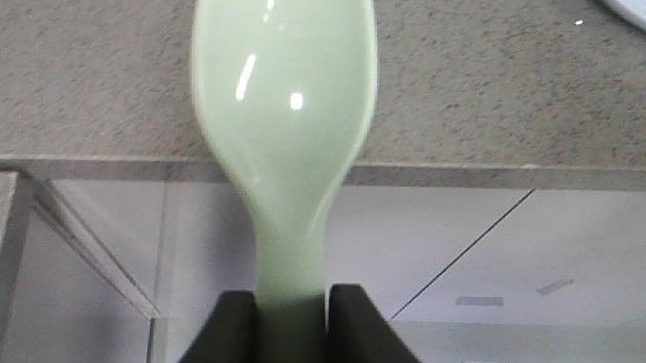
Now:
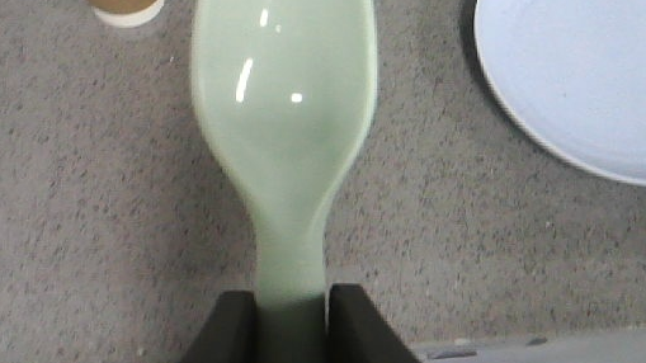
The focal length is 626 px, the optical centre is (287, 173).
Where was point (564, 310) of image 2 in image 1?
[625, 148]
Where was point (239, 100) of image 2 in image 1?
moved
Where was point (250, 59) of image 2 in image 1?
moved
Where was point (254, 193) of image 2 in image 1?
moved
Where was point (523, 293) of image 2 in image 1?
[589, 131]
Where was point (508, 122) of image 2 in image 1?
out of view
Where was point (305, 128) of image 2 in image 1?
moved
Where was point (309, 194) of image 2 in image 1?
moved
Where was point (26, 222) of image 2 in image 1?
[151, 34]
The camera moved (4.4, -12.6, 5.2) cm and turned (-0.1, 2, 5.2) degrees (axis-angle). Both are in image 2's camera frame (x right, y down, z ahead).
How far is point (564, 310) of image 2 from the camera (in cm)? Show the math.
Same point in image 1: (625, 148)
Lens distortion: small
With the camera's turn undone = (625, 148) rotated by (0.1, -2, -5.2) degrees = (594, 118)
Shift in y = 118 - 310 = -192 px
Pixels from centre = 118 - 173 = -55 px
Depth = (focal length * move down - pixels from centre * move ahead) / shift = (626 * (-12.6) - (-55) * 5.2) / (-192) = (-7887.6 - (-286)) / (-192) = -7601.6 / (-192) = 39.6 cm
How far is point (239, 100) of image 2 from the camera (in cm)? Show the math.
Same point in image 1: it moved, so can't triangulate
Depth: about 14.6 cm
